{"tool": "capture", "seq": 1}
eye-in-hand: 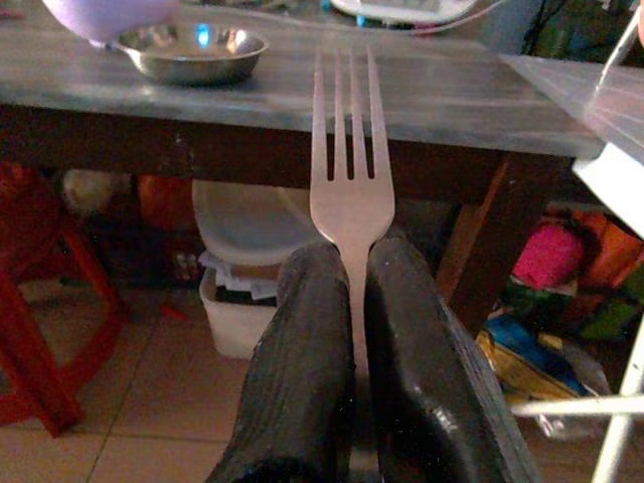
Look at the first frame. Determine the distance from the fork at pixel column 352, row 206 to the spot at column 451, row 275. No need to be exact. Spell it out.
Forty centimetres.
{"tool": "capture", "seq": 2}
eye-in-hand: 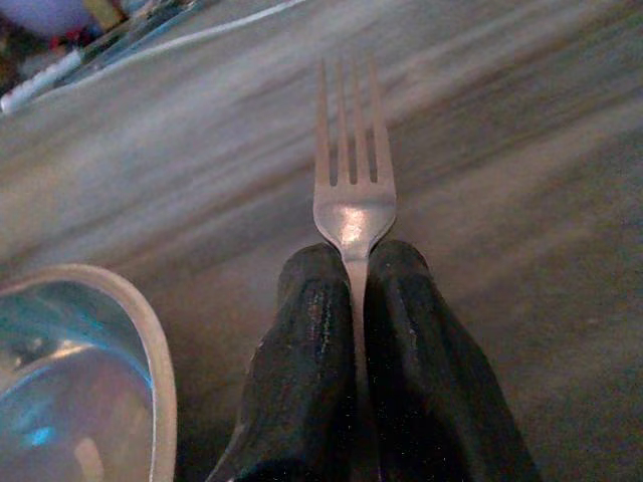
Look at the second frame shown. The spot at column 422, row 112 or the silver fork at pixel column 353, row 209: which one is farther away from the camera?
The spot at column 422, row 112.
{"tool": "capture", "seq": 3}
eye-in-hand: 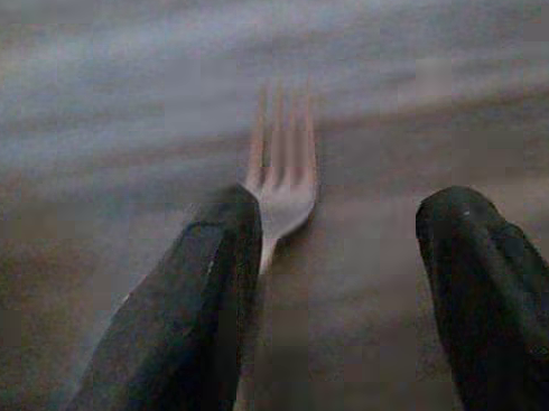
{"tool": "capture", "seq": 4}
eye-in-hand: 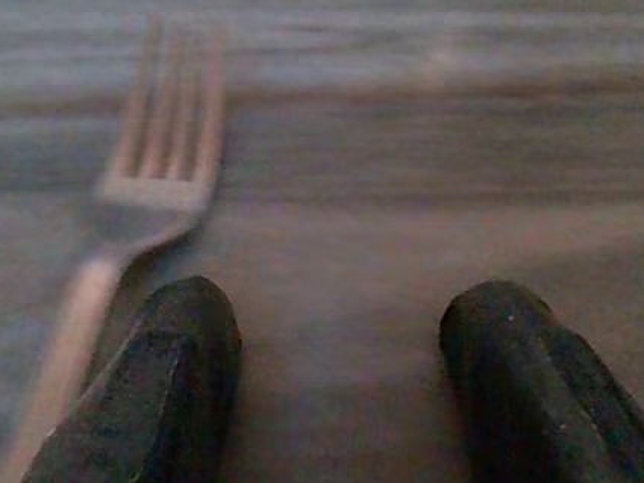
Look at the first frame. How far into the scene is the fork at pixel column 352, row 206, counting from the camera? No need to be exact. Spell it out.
Eleven centimetres.
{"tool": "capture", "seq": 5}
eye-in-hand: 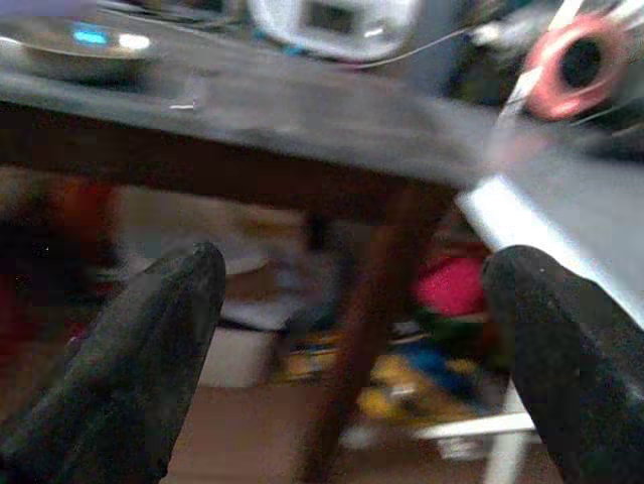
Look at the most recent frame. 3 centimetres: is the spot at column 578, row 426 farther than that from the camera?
Yes.
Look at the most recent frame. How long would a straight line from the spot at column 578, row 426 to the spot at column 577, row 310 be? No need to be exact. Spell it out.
Two centimetres.
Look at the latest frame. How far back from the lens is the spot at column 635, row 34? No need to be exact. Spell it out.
Sixty-four centimetres.
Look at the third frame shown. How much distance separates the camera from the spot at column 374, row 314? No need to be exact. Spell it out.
Ten centimetres.
